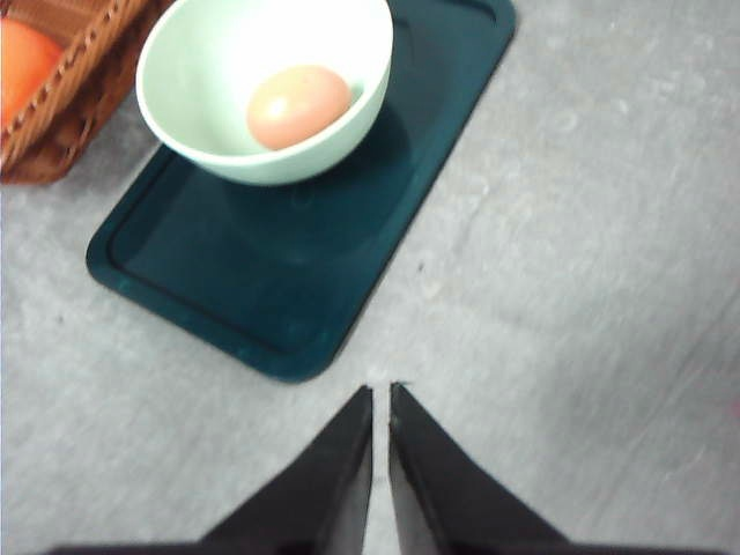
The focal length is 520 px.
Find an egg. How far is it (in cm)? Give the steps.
Location: (296, 103)
Edges: (250, 129), (341, 78)
Apparent size = √((341 − 250)² + (129 − 78)²) = 104 px
Real size ≈ 5.5 cm
Distance = focal length × real size / apparent size = 520 × 5.5 / 104 = 27.5 cm
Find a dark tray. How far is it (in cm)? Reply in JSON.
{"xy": [268, 272], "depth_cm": 28.5}
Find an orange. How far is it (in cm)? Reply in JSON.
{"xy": [31, 54], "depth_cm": 30.4}
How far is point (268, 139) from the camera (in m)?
0.28
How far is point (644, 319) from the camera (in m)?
0.25
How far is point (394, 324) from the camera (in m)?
0.27
